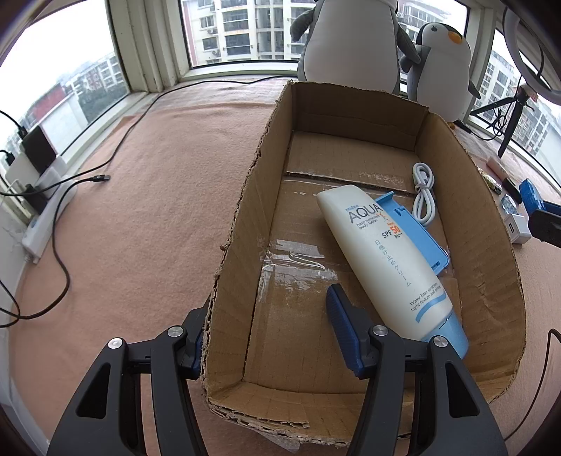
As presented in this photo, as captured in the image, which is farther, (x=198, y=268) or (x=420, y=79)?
(x=420, y=79)

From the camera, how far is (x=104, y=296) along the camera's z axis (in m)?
0.147

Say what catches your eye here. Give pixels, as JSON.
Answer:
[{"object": "coiled white cable", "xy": [424, 193]}, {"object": "white sunscreen tube", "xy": [382, 253]}, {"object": "blue plastic stand", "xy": [417, 232]}]

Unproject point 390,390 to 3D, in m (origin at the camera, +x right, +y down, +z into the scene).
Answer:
(0.034, 0.047, 0.045)

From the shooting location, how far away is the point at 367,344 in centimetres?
6.7

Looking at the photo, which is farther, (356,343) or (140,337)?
(140,337)

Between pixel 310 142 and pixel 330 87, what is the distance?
0.222 ft

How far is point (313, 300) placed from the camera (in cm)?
13.4

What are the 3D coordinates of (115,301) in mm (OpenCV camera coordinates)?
(-144, 61, 145)

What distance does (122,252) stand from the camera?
6.78 inches

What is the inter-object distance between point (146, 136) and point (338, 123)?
294 millimetres

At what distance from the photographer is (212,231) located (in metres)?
0.183

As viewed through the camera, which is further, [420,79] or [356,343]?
[420,79]

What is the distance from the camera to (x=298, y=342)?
0.401 feet

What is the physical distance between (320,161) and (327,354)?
17.2 centimetres

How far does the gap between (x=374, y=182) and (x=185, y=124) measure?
28.4 cm

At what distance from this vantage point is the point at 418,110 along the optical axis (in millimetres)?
173

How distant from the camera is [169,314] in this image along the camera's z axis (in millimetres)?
140
